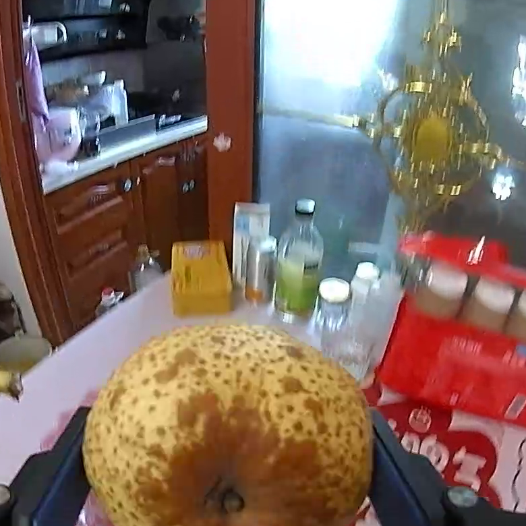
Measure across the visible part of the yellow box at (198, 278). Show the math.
Actual size ~ 10.3 cm
Edge pixels: (170, 279), (230, 277)
Size in pixels = sqrt((230 - 170)**2 + (279 - 277)**2) = 60 px
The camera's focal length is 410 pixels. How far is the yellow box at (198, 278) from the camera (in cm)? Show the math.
Distance from the camera = focal length * actual size / size in pixels = 410 * 10.3 / 60 = 70.4 cm
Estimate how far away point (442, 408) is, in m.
0.530
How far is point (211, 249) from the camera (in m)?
0.798
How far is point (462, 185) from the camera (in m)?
0.539
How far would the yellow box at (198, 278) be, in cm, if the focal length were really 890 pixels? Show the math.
Distance from the camera = focal length * actual size / size in pixels = 890 * 10.3 / 60 = 152.8 cm
